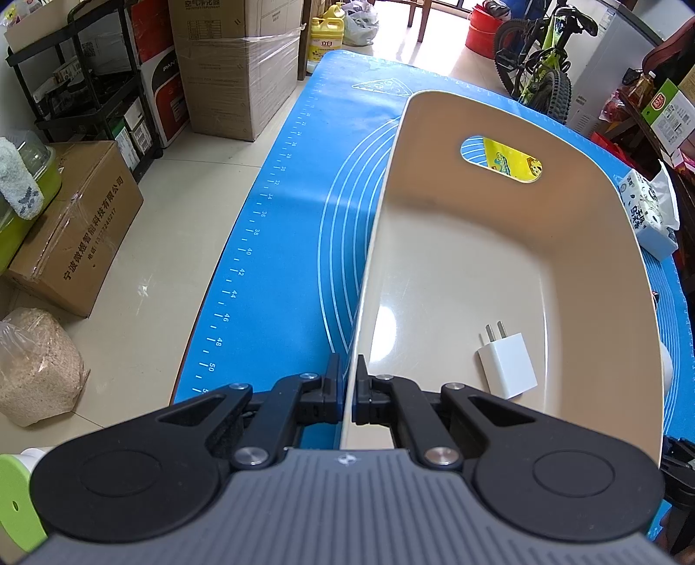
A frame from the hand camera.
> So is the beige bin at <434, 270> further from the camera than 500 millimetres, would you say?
nope
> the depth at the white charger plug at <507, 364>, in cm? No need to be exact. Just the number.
22
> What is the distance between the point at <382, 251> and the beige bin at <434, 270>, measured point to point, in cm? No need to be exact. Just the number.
5
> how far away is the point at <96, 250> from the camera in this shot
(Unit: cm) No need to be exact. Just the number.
62
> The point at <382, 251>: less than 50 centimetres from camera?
yep
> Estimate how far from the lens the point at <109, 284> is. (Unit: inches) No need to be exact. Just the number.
27
